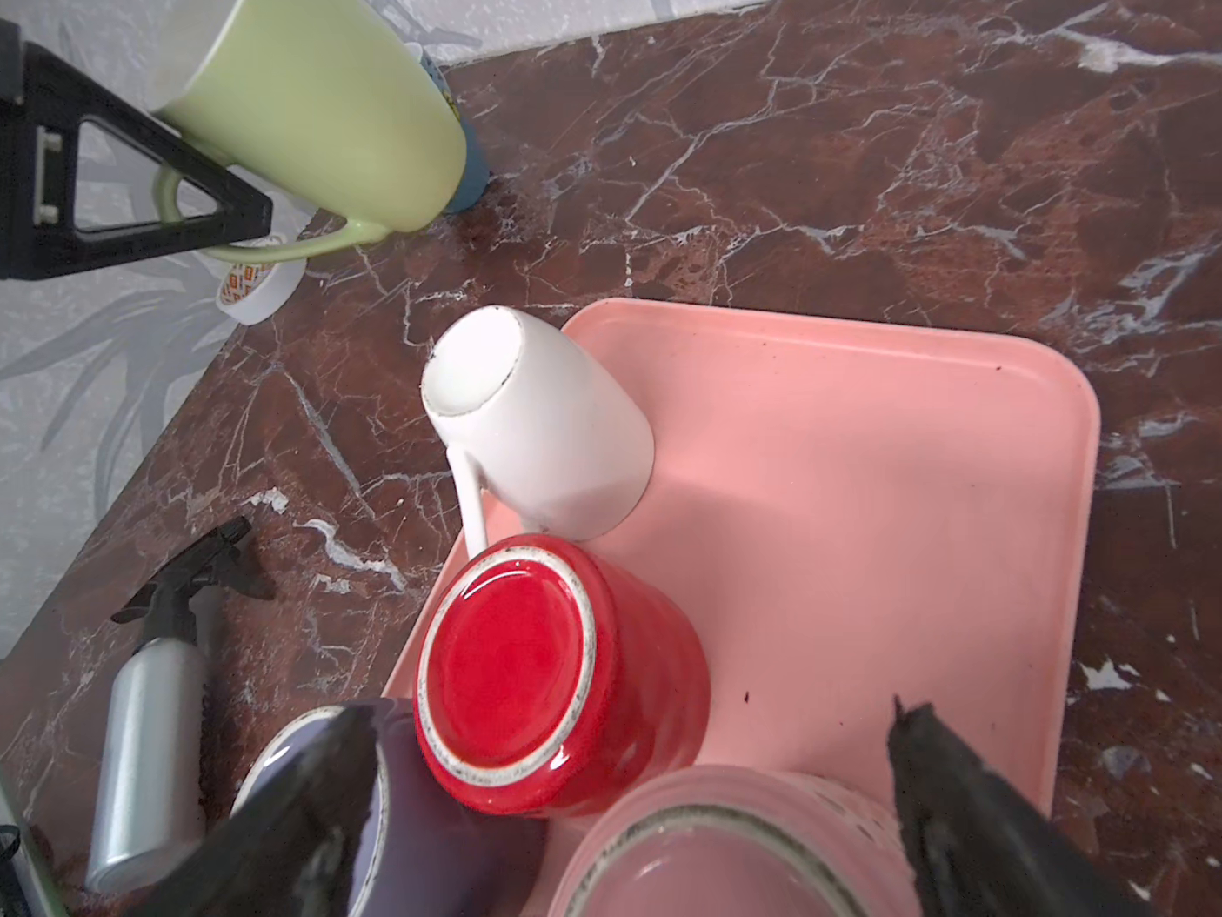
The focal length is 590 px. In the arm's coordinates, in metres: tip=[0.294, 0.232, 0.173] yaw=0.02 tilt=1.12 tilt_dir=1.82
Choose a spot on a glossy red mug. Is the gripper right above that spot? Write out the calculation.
Glossy red mug: pixel (564, 683)
Going straight down, the gripper lands at: (711, 759)
Error right in the picture ≈ -0.056 m
Error up in the picture ≈ 0.023 m
Picture right, in the arm's axes = (cos(yaw), sin(yaw)) = (cos(0.02), sin(0.02)) = (1.000, 0.020)
Picture up, in the arm's axes = (-sin(yaw), cos(yaw)) = (-0.020, 1.000)
Move = error right × picture right + error up × picture up = -0.056 × (1.000, 0.020) + 0.023 × (-0.020, 1.000) = (-0.056, 0.022) m
New position = tip + move = (0.294, 0.232) + (-0.056, 0.022) = (0.238, 0.254) m
Length of the move = √((-0.056)² + 0.022²) = 0.060 m
Lined up (within 0.02 m)? 0.060 ≥ 0.02, so no
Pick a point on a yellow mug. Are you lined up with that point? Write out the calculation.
Yellow mug: pixel (285, 81)
Going straight down, the gripper lands at: (711, 759)
Error right in the picture ≈ -0.109 m
Error up in the picture ≈ 0.194 m
Picture right, in the arm's axes = (cos(yaw), sin(yaw)) = (cos(0.02), sin(0.02)) = (1.000, 0.020)
Picture up, in the arm's axes = (-sin(yaw), cos(yaw)) = (-0.020, 1.000)
Move = error right × picture right + error up × picture up = -0.109 × (1.000, 0.020) + 0.194 × (-0.020, 1.000) = (-0.113, 0.192) m
New position = tip + move = (0.294, 0.232) + (-0.113, 0.192) = (0.181, 0.424) m
Length of the move = √((-0.113)² + 0.192²) = 0.223 m
Lined up (within 0.02 m)? 0.223 ≥ 0.02, so no
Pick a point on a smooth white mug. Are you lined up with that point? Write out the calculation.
Smooth white mug: pixel (540, 425)
Going straight down, the gripper lands at: (711, 759)
Error right in the picture ≈ -0.073 m
Error up in the picture ≈ 0.116 m
Picture right, in the arm's axes = (cos(yaw), sin(yaw)) = (cos(0.02), sin(0.02)) = (1.000, 0.020)
Picture up, in the arm's axes = (-sin(yaw), cos(yaw)) = (-0.020, 1.000)
Move = error right × picture right + error up × picture up = -0.073 × (1.000, 0.020) + 0.116 × (-0.020, 1.000) = (-0.075, 0.115) m
New position = tip + move = (0.294, 0.232) + (-0.075, 0.115) = (0.219, 0.347) m
Length of the move = √((-0.075)² + 0.115²) = 0.137 m
Lined up (within 0.02 m)? 0.137 ≥ 0.02, so no
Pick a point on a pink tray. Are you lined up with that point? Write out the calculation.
Pink tray: pixel (859, 519)
Going straight down, the gripper lands at: (711, 759)
Error right in the picture ≈ 0.038 m
Error up in the picture ≈ 0.088 m
Picture right, in the arm's axes = (cos(yaw), sin(yaw)) = (cos(0.02), sin(0.02)) = (1.000, 0.020)
Picture up, in the arm's axes = (-sin(yaw), cos(yaw)) = (-0.020, 1.000)
Move = error right × picture right + error up × picture up = 0.038 × (1.000, 0.020) + 0.088 × (-0.020, 1.000) = (0.036, 0.089) m
New position = tip + move = (0.294, 0.232) + (0.036, 0.089) = (0.330, 0.321) m
Length of the move = √(0.036² + 0.089²) = 0.096 m
Lined up (within 0.02 m)? 0.096 ≥ 0.02, so no
